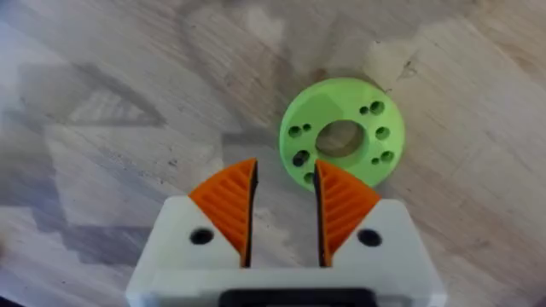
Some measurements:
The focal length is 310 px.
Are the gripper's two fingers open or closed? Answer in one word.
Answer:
Open
please estimate depth for point (171, 53)
I need it in cm. Format: JSON
Answer:
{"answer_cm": 21.5}
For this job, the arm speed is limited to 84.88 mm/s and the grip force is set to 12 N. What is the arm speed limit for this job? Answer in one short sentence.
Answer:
The arm speed limit is 84.88 mm/s.
Find the distance between the green disc at (341, 141) and the camera. I need it in cm. Format: JSON
Answer:
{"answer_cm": 23.7}
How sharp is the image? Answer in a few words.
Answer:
Somewhat soft and blurry.
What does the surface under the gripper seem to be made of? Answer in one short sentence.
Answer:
The surface seems to be made of wood.
